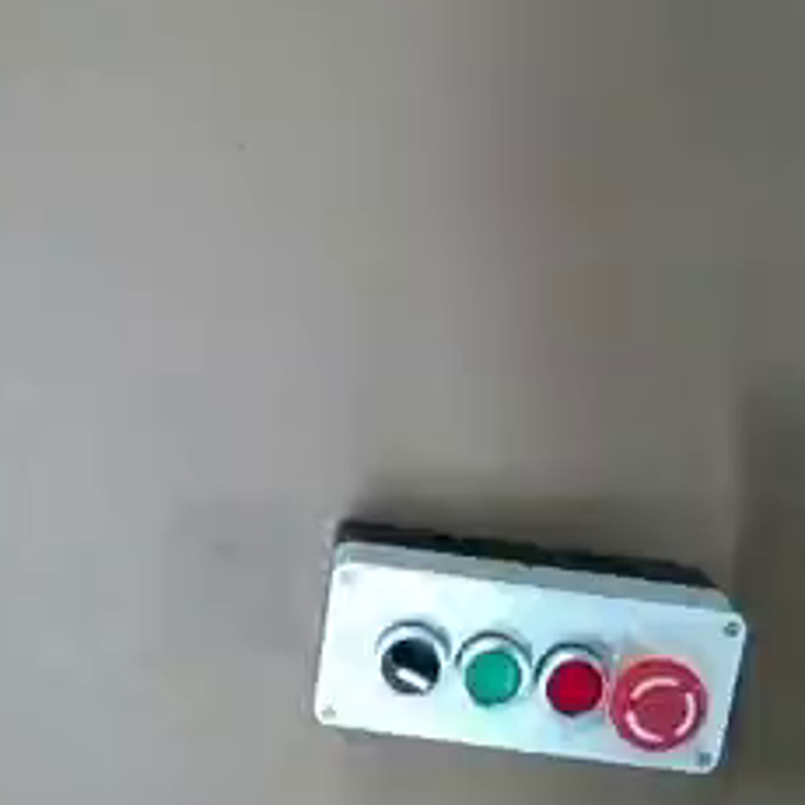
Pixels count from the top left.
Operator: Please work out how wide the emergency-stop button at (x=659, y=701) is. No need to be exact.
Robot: 4 centimetres
